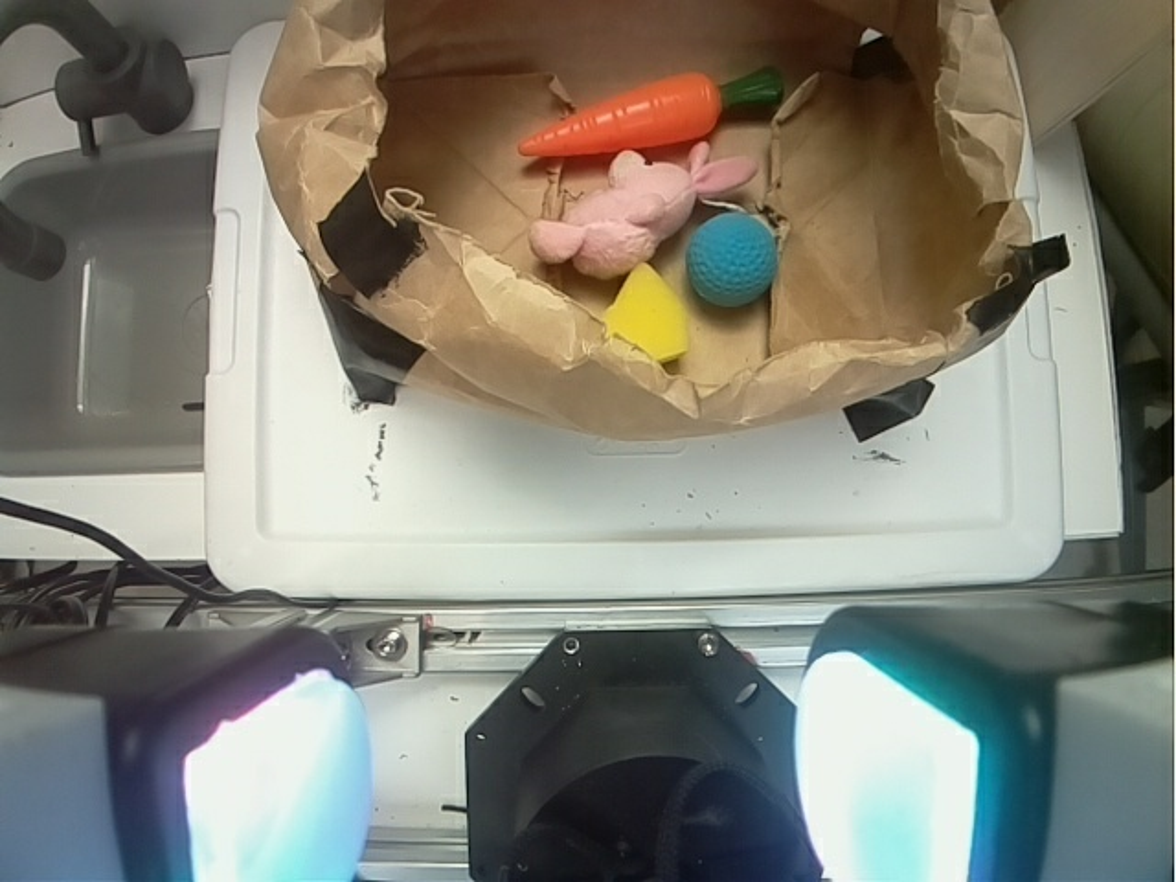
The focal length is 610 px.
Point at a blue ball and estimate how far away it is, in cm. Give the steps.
Pixel: (730, 260)
Endpoints: (732, 210), (732, 307)
Apparent size = 307 - 210 = 97 px
True size: about 4.2 cm
Depth = focal length * true size / apparent size = 610 * 4.2 / 97 = 26.4 cm
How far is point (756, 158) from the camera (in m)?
0.290
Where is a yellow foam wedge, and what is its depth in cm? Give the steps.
Pixel: (645, 313)
Endpoints: (618, 294), (687, 336)
Apparent size = sqrt((687 - 618)^2 + (336 - 294)^2) = 81 px
True size: about 3.6 cm
Depth = focal length * true size / apparent size = 610 * 3.6 / 81 = 27.1 cm
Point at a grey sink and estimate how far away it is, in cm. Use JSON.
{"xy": [94, 313], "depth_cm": 31.1}
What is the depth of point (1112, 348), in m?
0.277
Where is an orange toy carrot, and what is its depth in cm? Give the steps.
Pixel: (625, 116)
Endpoints: (521, 144), (783, 86)
Apparent size = sqrt((783 - 521)^2 + (144 - 86)^2) = 268 px
True size: about 12.7 cm
Depth = focal length * true size / apparent size = 610 * 12.7 / 268 = 28.9 cm
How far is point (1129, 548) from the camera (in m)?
0.270
